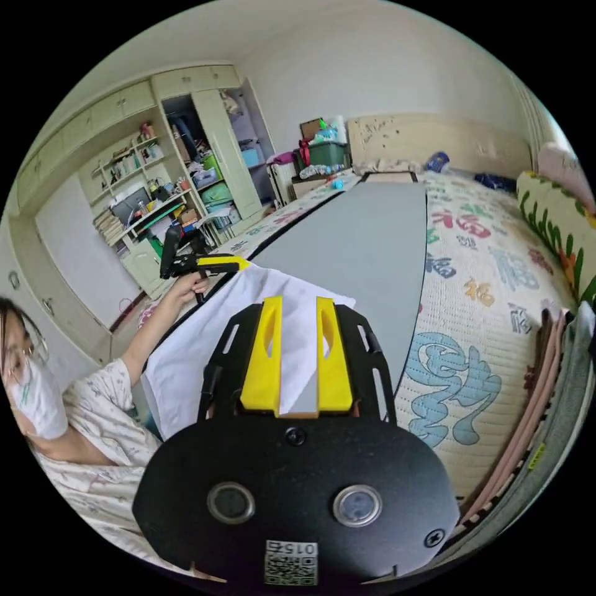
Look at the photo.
which one is more distant the surface at (158, 262) or the surface at (285, 185)
Answer:
That's the surface at (285, 185).
Do you think the surface at (402, 196) or the surface at (329, 325) is closer to the camera?
Answer:
The surface at (329, 325) is closer to the camera.
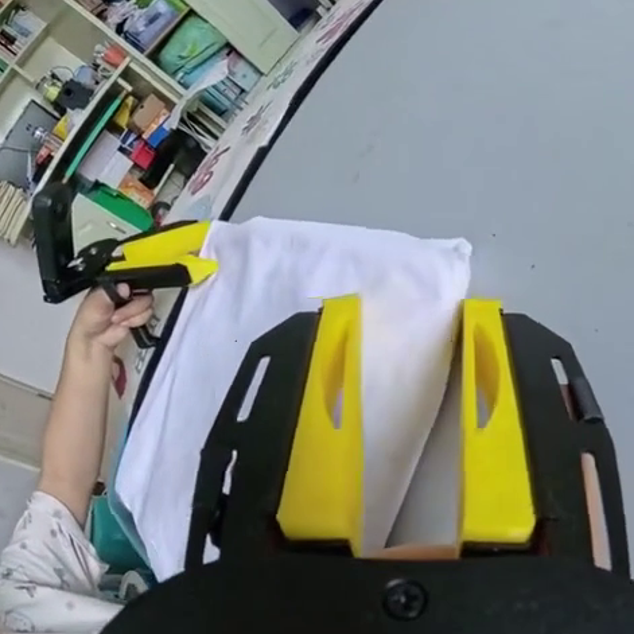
which one is more distant the surface at (465, 125) or the surface at (214, 8)
Answer:
That's the surface at (214, 8).
Do you think the surface at (391, 170) or the surface at (97, 119) is closer to the camera?
Answer:
The surface at (391, 170) is closer to the camera.
